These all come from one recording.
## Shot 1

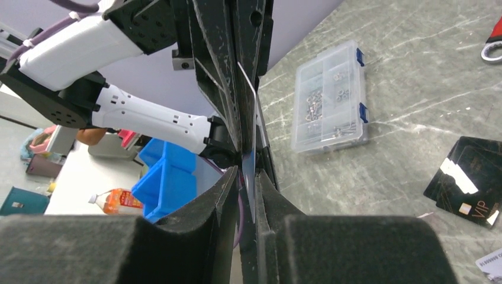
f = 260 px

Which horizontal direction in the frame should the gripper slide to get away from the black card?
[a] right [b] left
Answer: [b] left
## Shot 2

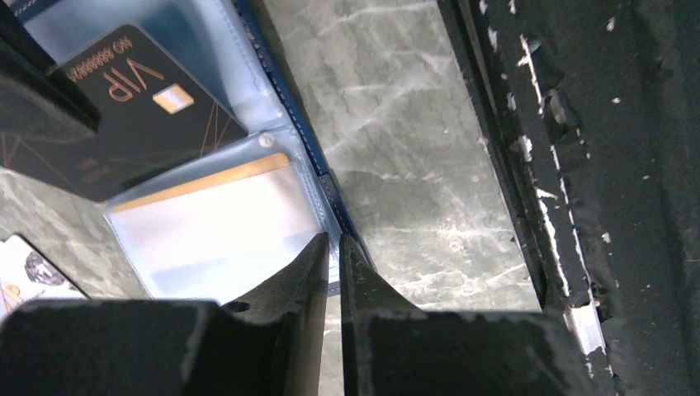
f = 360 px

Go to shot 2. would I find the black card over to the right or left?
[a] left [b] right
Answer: [a] left
